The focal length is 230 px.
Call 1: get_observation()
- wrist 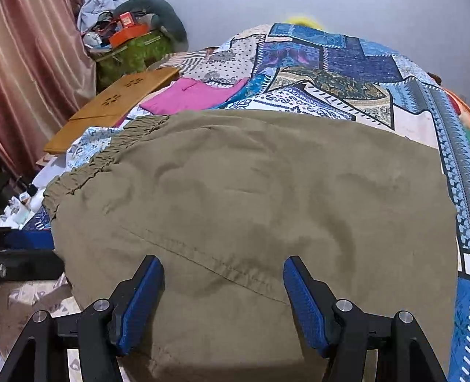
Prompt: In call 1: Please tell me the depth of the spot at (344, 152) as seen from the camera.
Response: around 187 mm

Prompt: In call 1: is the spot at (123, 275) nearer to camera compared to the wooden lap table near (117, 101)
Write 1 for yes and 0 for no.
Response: 1

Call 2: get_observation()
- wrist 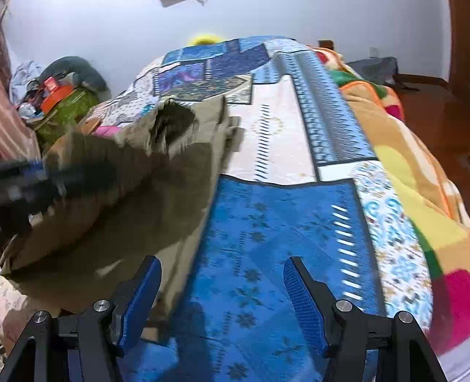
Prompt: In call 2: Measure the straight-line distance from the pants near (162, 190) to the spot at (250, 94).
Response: around 314 mm

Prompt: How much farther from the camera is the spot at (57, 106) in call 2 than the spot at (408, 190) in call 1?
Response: 990 mm

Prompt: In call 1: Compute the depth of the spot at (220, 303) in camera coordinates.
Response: around 98 mm

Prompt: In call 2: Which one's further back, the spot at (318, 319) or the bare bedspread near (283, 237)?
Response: the bare bedspread near (283, 237)

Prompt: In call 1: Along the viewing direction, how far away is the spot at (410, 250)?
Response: around 119 mm

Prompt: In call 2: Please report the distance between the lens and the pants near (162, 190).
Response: around 208 mm

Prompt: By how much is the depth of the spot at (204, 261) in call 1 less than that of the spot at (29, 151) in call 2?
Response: 1098 mm

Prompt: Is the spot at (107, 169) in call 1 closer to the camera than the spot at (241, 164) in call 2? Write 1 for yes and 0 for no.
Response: 1

